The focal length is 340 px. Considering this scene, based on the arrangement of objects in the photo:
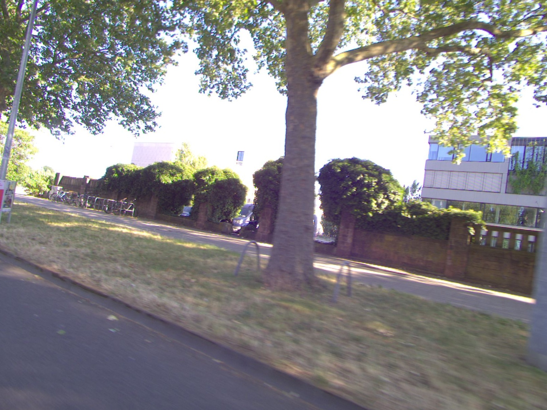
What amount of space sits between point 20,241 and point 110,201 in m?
20.3

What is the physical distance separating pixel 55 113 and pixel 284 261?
2024 centimetres

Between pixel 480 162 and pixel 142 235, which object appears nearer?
pixel 142 235

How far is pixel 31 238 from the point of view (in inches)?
327

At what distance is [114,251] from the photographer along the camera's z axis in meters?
8.12

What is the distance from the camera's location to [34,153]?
51434 millimetres

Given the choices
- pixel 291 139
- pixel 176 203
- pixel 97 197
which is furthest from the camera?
pixel 97 197

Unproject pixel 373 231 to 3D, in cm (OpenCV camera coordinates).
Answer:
(447, 112, 1475)

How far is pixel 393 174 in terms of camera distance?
51.0 ft

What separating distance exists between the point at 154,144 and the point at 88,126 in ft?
197

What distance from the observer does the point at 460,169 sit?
142ft

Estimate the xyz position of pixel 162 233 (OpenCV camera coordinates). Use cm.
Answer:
(-481, 120, 1507)

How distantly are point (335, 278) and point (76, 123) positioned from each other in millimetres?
19607

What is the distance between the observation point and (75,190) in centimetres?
2986

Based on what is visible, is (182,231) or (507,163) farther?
(507,163)

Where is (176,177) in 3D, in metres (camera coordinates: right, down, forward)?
(-6.33, -1.72, 22.80)

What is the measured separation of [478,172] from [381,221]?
3544 cm

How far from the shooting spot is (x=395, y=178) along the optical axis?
14951 millimetres

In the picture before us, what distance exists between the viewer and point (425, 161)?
4602 cm

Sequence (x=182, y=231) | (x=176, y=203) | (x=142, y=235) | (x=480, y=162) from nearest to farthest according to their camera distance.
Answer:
(x=142, y=235)
(x=182, y=231)
(x=176, y=203)
(x=480, y=162)

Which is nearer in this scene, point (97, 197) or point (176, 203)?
point (176, 203)

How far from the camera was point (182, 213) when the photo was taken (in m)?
24.8

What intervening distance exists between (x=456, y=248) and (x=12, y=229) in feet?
46.9
